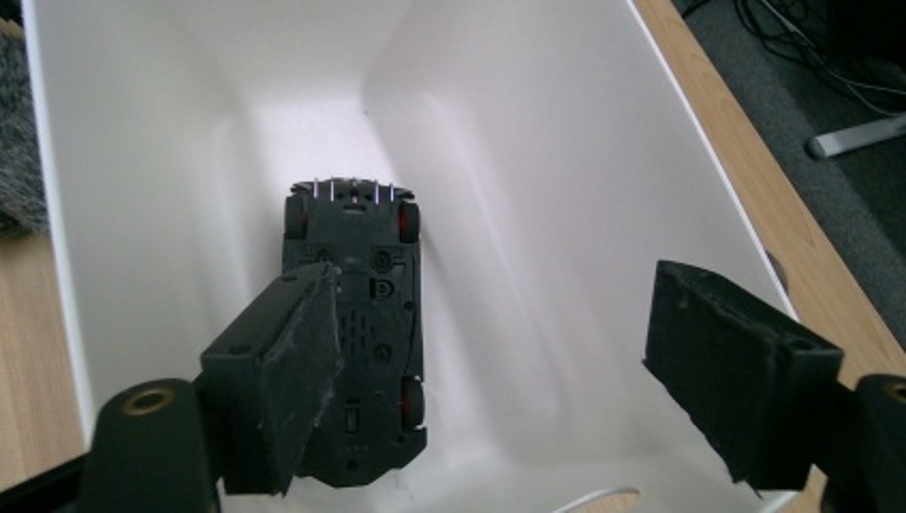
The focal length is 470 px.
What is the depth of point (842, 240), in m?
1.282
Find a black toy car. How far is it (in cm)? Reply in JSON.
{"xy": [351, 216], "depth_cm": 22.9}
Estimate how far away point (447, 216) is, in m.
0.289
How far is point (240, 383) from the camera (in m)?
0.064
